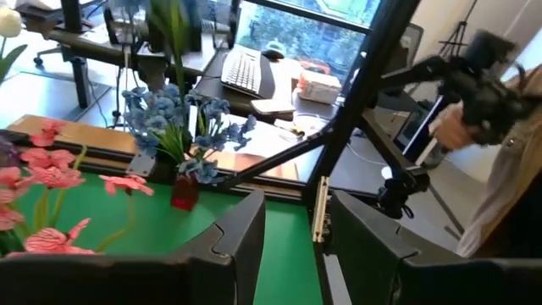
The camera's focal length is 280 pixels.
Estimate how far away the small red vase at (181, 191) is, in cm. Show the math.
True size ≈ 5.8 cm
Endpoints: (172, 190), (198, 194)
Size in pixels = √((198 - 172)² + (194 - 190)²) = 26 px
Distance from the camera = focal length × true size / size in pixels = 280 × 5.8 / 26 = 62.5 cm
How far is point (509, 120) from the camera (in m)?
0.40
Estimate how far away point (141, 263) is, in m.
0.04
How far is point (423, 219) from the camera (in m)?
2.21
